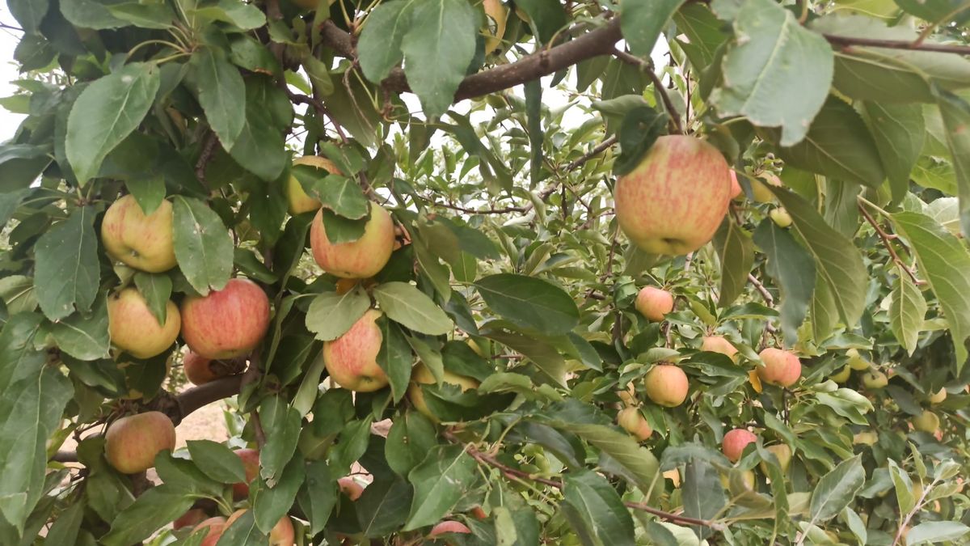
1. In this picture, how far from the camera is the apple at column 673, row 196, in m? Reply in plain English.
Relative to the camera, the apple at column 673, row 196 sits at a depth of 0.474 meters.
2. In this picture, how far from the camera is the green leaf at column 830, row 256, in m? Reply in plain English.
Relative to the camera, the green leaf at column 830, row 256 sits at a depth of 0.500 meters.
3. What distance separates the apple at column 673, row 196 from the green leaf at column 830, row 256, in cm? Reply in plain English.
The vector from the apple at column 673, row 196 to the green leaf at column 830, row 256 has a length of 11.3 centimeters.
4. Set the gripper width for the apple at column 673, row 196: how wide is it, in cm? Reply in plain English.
Width-wise, the apple at column 673, row 196 comes in at 7.5 centimeters.
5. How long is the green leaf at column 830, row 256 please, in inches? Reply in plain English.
The span of the green leaf at column 830, row 256 along its longest direction is 3.6 inches.
